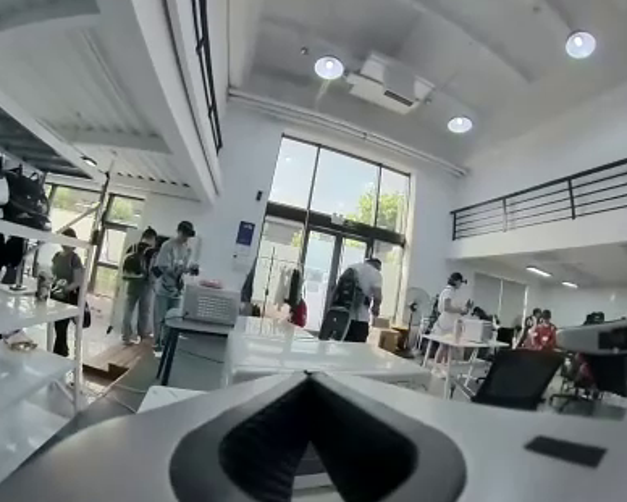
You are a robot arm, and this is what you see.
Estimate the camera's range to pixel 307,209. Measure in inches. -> About 214.1 in
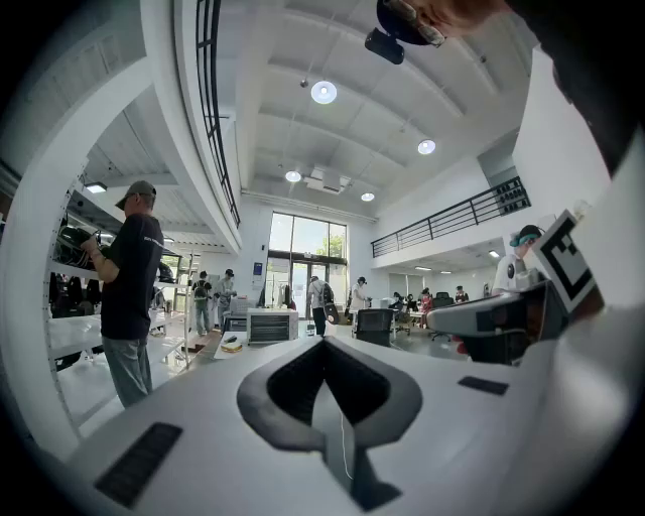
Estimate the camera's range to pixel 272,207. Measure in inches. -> About 243.3 in
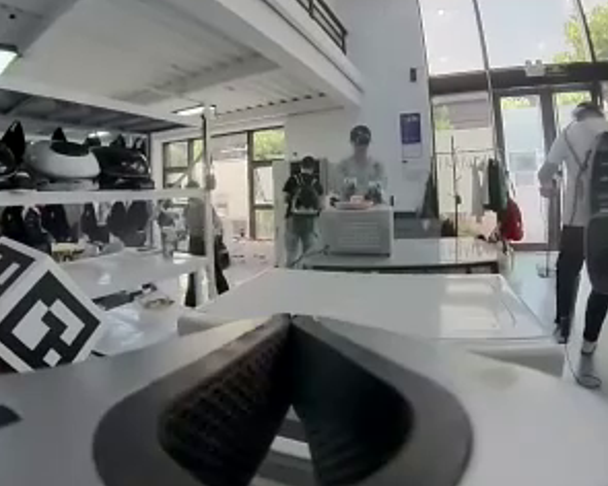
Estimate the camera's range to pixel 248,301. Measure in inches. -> About 17.2 in
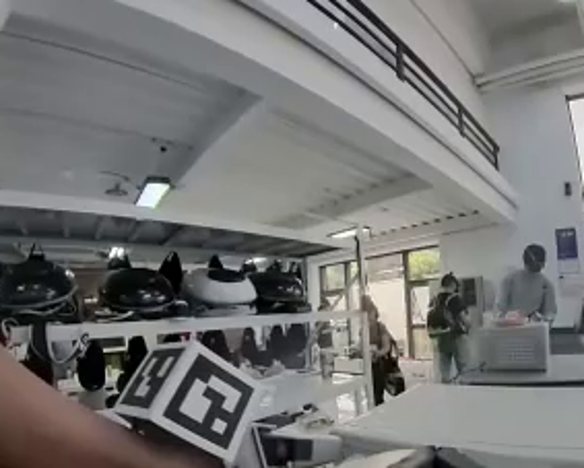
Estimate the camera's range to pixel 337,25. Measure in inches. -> About 99.6 in
